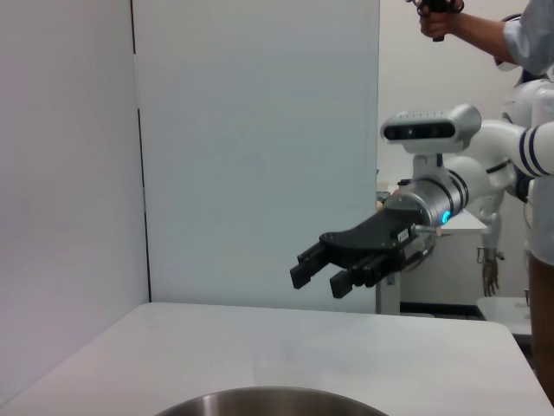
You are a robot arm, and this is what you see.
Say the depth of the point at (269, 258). roughly 87.9 centimeters
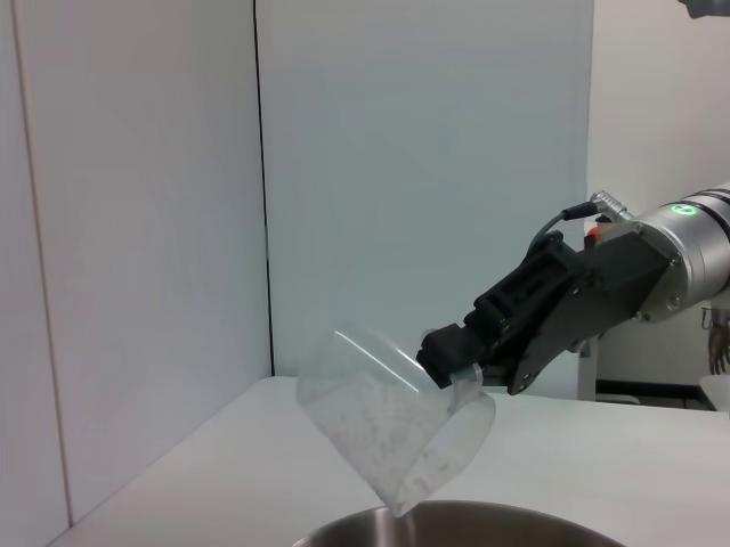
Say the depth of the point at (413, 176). roughly 83.2 centimeters
